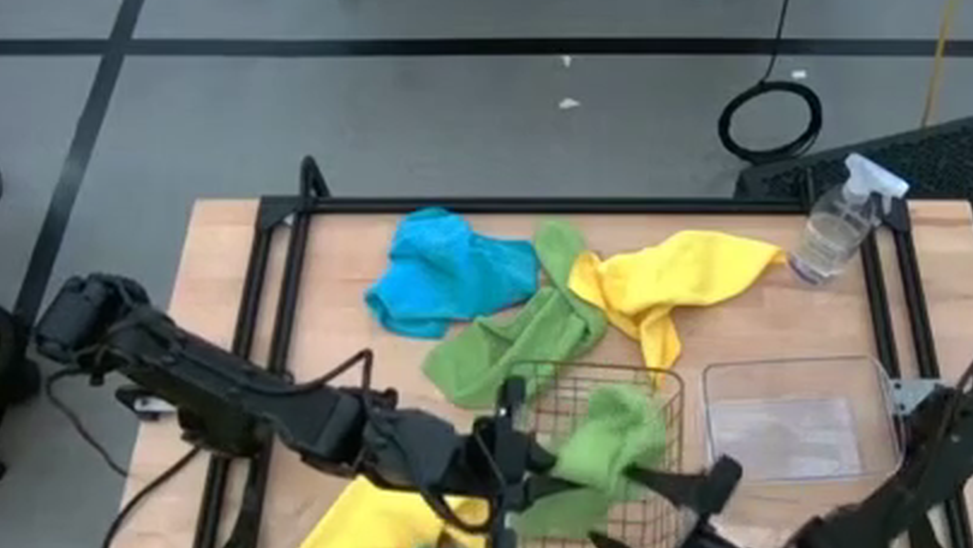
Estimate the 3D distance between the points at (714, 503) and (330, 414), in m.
0.352
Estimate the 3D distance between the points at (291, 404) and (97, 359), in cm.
16.8
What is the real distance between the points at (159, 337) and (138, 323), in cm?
2.1
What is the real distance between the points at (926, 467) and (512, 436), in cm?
35.4
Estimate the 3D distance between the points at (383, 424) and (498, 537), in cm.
15.4
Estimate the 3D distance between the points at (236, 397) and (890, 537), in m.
0.579
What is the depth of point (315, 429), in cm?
68.2
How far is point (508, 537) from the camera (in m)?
0.690
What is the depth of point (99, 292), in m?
0.687
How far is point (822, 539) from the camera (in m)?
0.676
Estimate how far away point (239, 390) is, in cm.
67.0
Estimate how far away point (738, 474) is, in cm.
69.4
